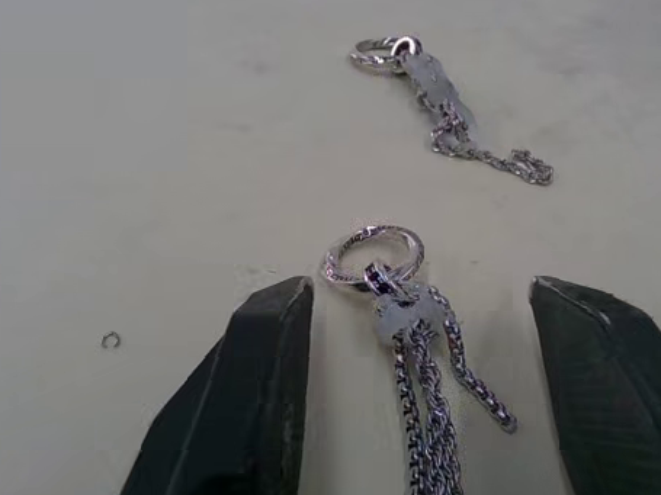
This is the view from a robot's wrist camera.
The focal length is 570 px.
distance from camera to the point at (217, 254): 0.123 m.
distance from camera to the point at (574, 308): 0.078 m.
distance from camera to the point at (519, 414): 0.097 m.
